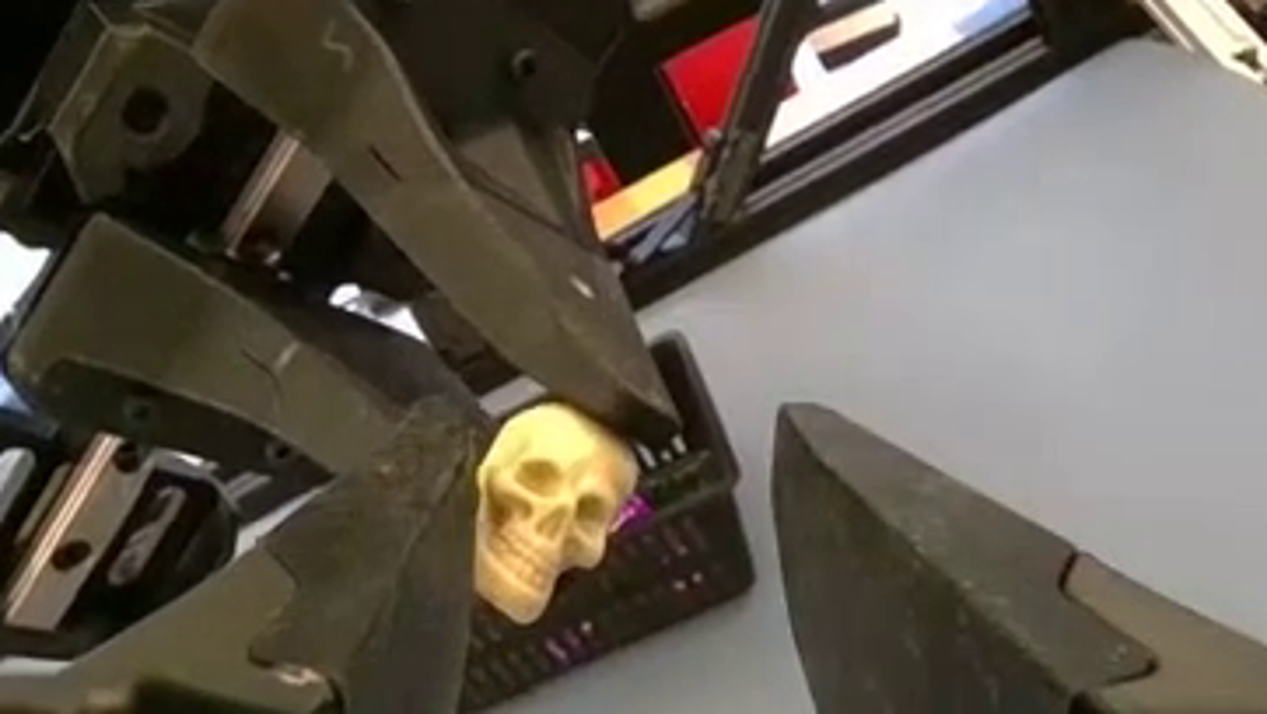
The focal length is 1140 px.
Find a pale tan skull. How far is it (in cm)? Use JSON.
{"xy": [561, 463], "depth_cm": 11.4}
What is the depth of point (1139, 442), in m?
0.35
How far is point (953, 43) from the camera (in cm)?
65.4
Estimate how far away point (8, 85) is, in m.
0.17
